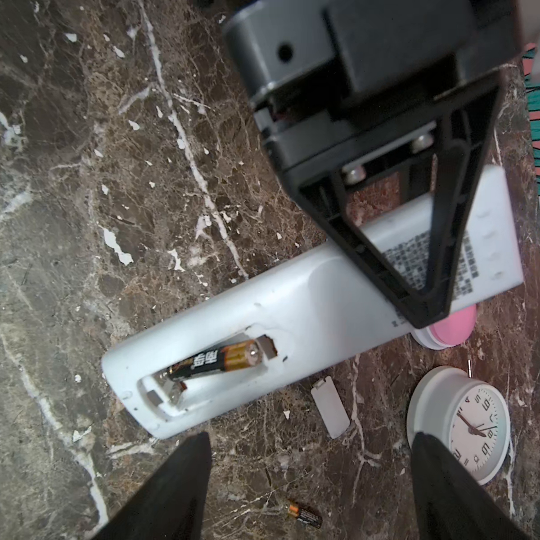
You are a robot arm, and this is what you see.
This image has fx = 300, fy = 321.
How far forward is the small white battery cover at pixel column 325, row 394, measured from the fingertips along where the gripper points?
159 mm.
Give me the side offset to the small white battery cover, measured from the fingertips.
Right by 20 mm.
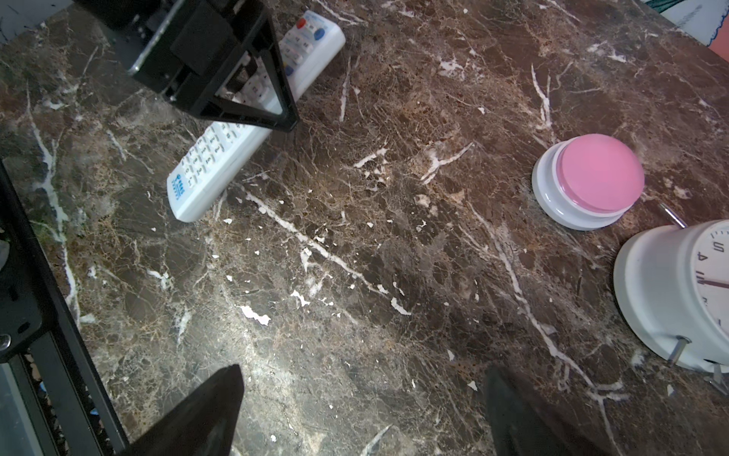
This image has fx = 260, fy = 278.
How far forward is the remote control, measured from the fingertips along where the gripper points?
141 mm.
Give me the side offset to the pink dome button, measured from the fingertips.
Right by 215 mm.
